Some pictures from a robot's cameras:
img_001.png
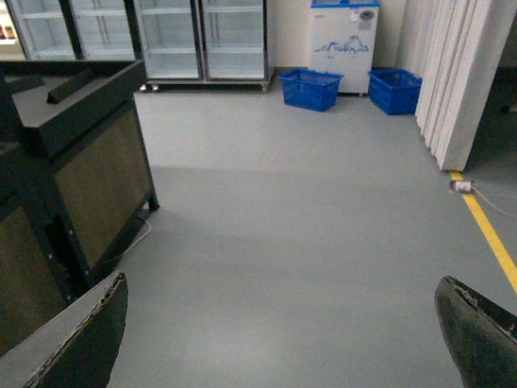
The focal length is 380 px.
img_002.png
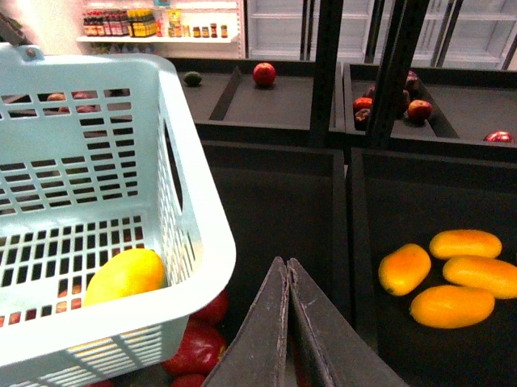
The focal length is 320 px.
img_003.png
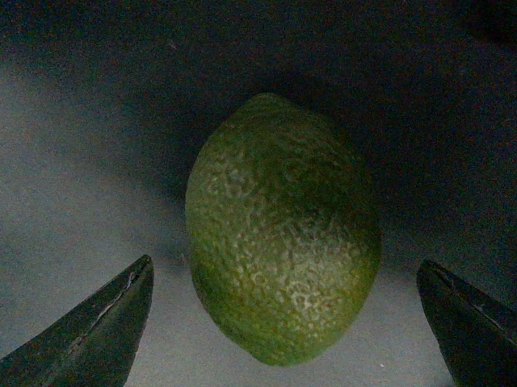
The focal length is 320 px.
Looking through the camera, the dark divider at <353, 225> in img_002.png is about 60 centimeters away.
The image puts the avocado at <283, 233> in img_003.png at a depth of 8 centimeters.
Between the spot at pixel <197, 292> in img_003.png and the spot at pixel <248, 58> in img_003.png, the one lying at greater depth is the spot at pixel <248, 58> in img_003.png.
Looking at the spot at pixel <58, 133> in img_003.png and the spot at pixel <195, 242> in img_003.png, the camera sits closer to the spot at pixel <195, 242> in img_003.png.
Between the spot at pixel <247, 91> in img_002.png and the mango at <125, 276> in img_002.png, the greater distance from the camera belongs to the spot at pixel <247, 91> in img_002.png.
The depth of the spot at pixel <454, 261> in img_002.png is 55 centimeters.
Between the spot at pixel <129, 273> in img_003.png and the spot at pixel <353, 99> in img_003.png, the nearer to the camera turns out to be the spot at pixel <129, 273> in img_003.png.
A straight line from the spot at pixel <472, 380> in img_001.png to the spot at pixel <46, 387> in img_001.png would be 9 centimeters long.
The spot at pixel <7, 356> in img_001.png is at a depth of 7 centimeters.
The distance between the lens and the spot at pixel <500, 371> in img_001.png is 8 centimeters.
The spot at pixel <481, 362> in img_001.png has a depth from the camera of 8 centimeters.
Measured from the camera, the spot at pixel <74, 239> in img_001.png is 109 centimeters away.
